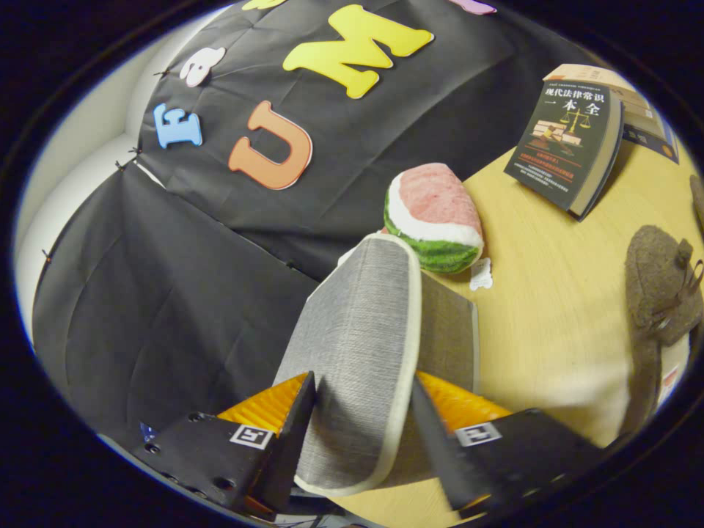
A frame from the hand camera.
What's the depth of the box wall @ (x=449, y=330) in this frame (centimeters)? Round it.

Approximately 22 centimetres.

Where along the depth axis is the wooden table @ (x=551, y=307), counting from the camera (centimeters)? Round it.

Estimated at 20 centimetres.

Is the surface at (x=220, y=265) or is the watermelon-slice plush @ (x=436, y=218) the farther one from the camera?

Farther: the surface at (x=220, y=265)

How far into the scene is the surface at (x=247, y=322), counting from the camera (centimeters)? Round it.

Approximately 85 centimetres.

